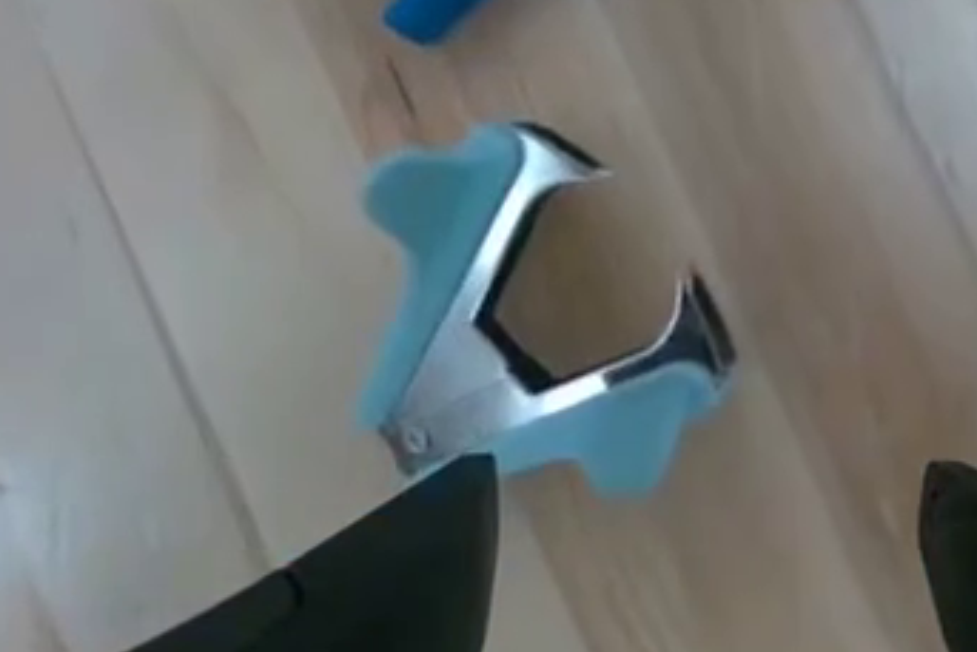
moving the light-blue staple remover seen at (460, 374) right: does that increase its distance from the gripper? Nope
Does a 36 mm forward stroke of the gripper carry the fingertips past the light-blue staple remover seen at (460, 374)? Yep
